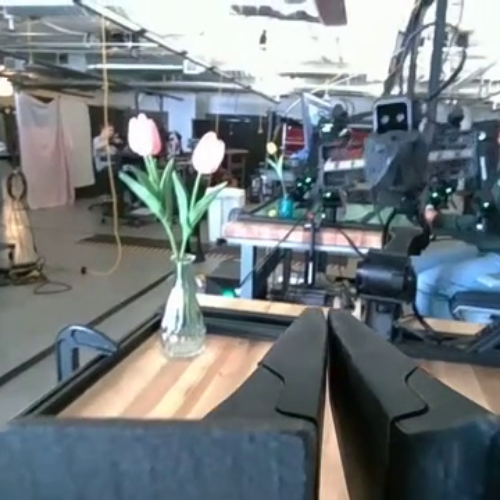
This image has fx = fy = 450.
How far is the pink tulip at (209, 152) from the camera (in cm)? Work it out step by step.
Real size: about 4.5 cm
Edges: (194, 168), (221, 141)
Size in pixels = sqrt((221 - 194)^2 + (168 - 141)^2) = 38 px
Distance from the camera = focal length * real size / size in pixels = 450 * 4.5 / 38 = 53.3 cm
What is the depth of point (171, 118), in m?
5.31
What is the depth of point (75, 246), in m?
4.76
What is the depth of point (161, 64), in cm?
505.8
